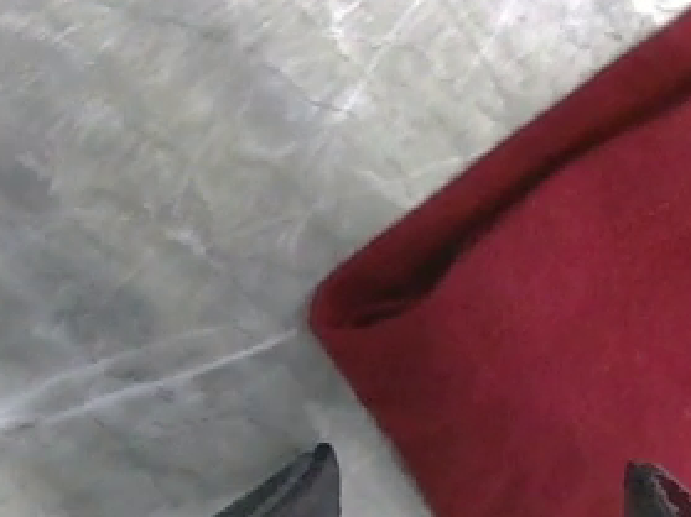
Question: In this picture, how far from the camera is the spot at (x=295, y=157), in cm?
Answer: 13.7

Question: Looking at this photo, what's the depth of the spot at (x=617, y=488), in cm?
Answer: 17.4

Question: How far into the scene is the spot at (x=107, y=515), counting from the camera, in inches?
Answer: 5.7

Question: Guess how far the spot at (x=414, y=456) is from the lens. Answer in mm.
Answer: 156

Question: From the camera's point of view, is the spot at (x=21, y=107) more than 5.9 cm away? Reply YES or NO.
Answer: YES

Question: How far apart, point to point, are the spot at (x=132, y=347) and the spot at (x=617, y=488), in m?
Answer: 0.092

